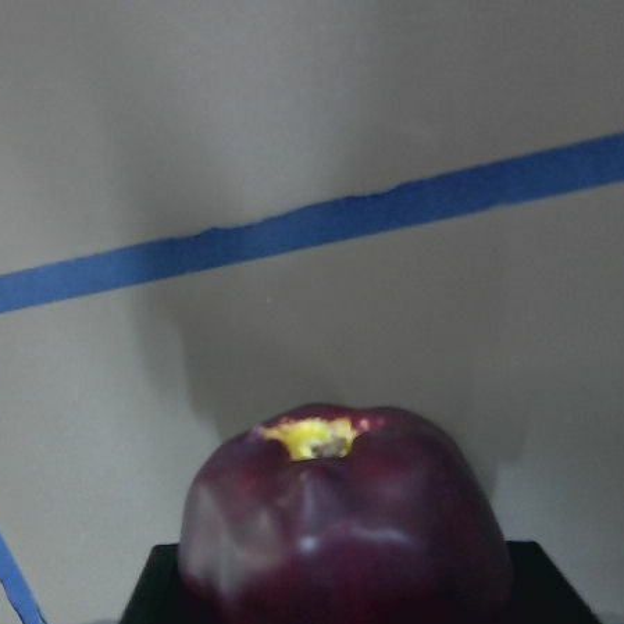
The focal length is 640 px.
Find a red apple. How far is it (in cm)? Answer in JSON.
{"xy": [342, 545], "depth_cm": 12.4}
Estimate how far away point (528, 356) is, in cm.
16.9
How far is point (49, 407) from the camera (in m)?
0.19
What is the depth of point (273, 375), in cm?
18.0
